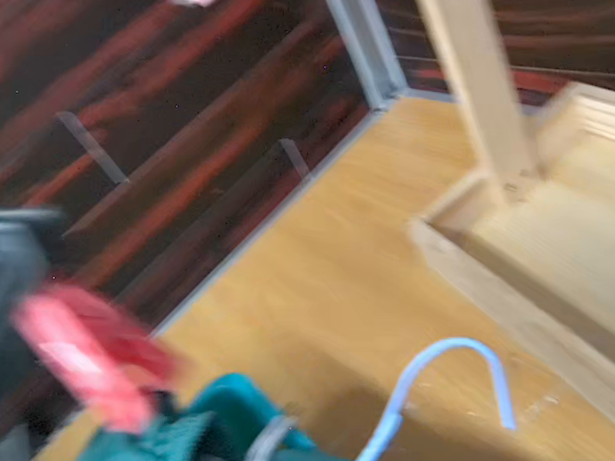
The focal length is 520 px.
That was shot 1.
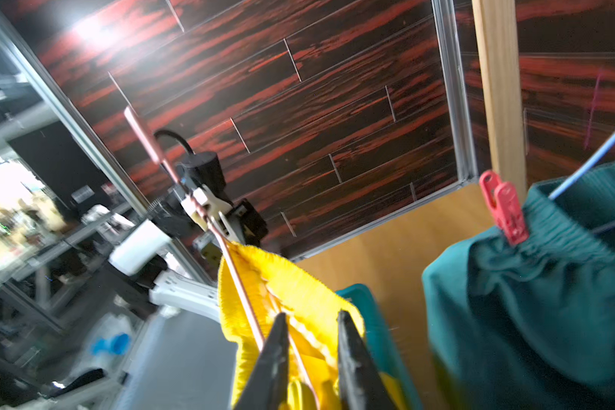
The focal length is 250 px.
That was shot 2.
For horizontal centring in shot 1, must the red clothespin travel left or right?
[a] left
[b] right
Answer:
[b] right
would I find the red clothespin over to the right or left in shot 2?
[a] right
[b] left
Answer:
[a] right
